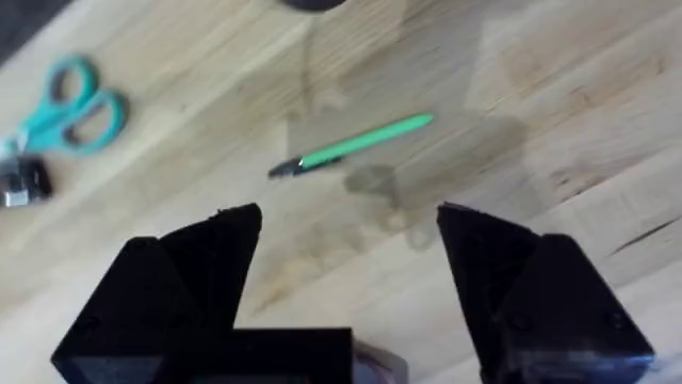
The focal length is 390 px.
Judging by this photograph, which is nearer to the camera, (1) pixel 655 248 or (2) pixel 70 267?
(1) pixel 655 248

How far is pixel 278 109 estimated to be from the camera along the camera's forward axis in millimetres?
331

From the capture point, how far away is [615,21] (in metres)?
0.287

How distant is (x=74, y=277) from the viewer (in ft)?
1.304

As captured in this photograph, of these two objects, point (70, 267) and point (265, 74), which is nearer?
point (265, 74)

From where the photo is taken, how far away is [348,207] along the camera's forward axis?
34.3 centimetres

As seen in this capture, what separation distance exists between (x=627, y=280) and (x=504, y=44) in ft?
0.729

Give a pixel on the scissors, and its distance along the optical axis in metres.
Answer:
(64,107), 0.343 metres

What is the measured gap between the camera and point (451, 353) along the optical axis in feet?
1.194

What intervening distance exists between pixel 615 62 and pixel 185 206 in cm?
37.5

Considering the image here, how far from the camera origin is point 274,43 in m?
0.320

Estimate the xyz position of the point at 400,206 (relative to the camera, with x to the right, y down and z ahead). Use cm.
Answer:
(4.7, 1.7, 33.7)

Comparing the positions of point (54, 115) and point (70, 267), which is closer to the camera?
point (54, 115)

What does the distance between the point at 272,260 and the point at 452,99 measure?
21.4 cm

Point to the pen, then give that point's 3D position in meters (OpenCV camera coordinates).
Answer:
(357,144), at (0.010, -0.034, 0.323)

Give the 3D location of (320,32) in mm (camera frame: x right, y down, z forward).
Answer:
(-20, -124, 314)

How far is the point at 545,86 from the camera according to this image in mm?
302

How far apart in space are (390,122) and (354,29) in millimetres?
79

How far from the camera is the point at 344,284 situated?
36.1 centimetres
